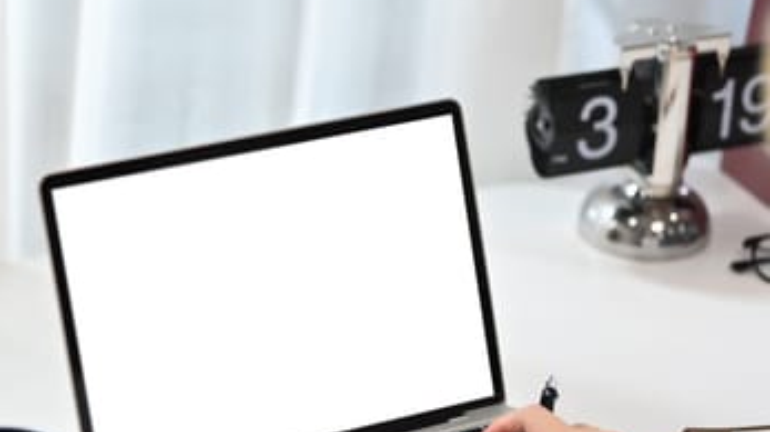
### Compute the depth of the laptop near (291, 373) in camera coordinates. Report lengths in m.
about 1.81 m

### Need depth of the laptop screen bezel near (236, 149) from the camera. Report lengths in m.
about 1.79 m

